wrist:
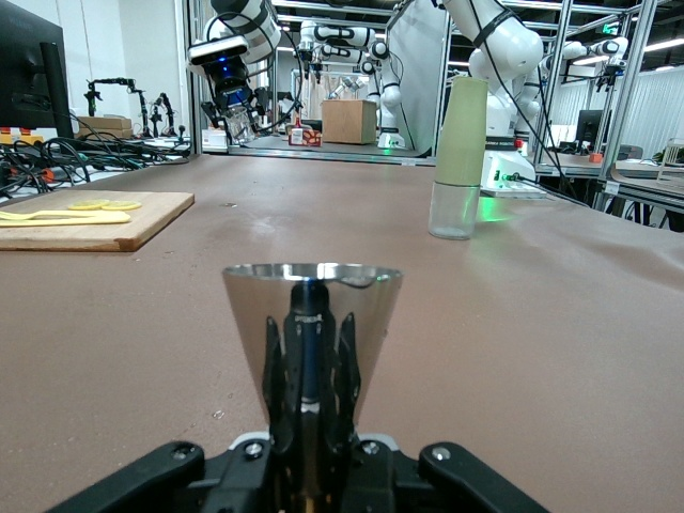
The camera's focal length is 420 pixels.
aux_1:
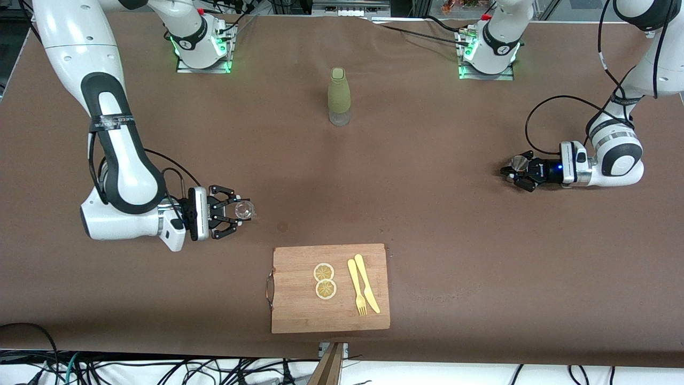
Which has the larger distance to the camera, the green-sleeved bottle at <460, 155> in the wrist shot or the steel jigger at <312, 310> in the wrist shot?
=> the green-sleeved bottle
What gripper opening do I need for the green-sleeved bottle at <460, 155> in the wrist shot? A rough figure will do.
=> 7 cm
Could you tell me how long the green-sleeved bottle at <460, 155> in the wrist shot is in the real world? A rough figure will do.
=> 23 cm
